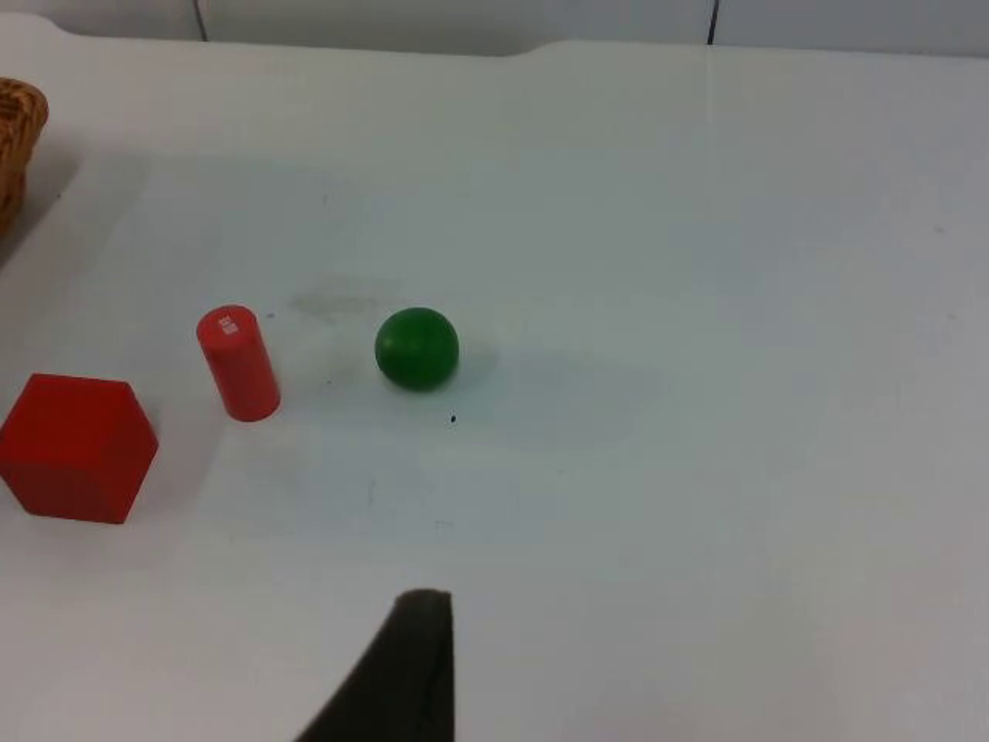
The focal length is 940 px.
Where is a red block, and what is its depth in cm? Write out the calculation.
Position in the image: (78, 436)
Edges: (71, 519), (84, 379)
Size in the image = √((84 − 71)² + (519 − 379)²) = 141 px
True size ≈ 6.7 cm
Depth = focal length × true size / size in the image = 940 × 6.7 / 141 = 44.7 cm
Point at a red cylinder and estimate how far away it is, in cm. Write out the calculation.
Position in the image: (227, 333)
Edges: (212, 372), (267, 354)
Size in the image = √((267 − 212)² + (372 − 354)²) = 58 px
True size ≈ 2.7 cm
Depth = focal length × true size / size in the image = 940 × 2.7 / 58 = 43.8 cm
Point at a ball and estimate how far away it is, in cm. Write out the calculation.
Position in the image: (418, 347)
Edges: (376, 349), (458, 349)
Size in the image = 458 − 376 = 82 px
True size ≈ 4.3 cm
Depth = focal length × true size / size in the image = 940 × 4.3 / 82 = 49.3 cm
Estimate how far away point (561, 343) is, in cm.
53.1
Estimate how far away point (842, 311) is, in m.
0.547
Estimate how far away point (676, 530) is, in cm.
45.1
